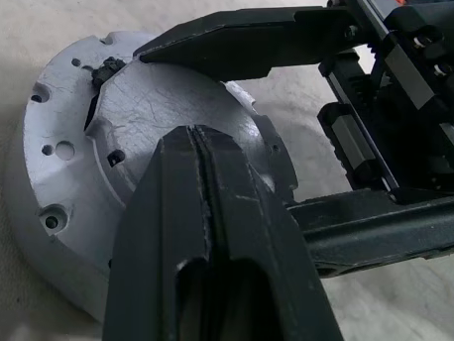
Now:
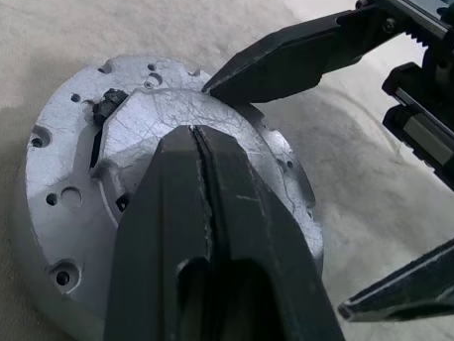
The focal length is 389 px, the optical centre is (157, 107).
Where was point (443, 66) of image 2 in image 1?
moved
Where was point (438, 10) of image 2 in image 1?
moved
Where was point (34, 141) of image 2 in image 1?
[33, 97]
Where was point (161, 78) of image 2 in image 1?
hidden
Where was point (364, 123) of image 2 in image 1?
hidden
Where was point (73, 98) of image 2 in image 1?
[74, 62]
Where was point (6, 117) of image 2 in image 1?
[7, 81]
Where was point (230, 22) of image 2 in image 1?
hidden
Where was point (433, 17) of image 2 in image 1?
moved
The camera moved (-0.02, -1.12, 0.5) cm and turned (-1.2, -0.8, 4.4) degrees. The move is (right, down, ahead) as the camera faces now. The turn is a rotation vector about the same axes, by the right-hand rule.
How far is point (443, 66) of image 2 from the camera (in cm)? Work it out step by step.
Match in image 1: it moved, so can't triangulate
Estimated depth ~ 13.5 cm
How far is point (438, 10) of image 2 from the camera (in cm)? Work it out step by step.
Match in image 1: it moved, so can't triangulate
Estimated depth ~ 12.9 cm
